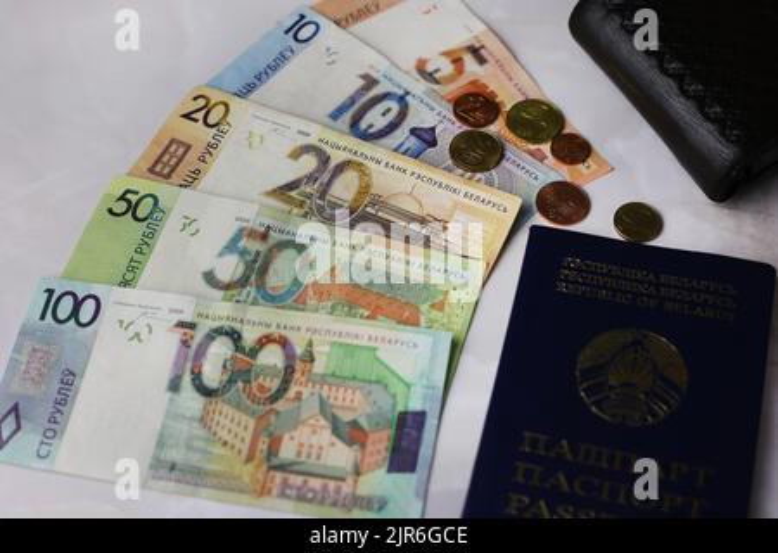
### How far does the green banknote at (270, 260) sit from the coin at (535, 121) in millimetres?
About 119 mm apart.

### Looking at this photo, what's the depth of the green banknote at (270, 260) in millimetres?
Estimated at 515 mm.

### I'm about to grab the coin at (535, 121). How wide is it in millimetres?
About 22 mm, judging by the image.

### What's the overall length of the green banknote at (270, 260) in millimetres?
I'd say 147 mm.

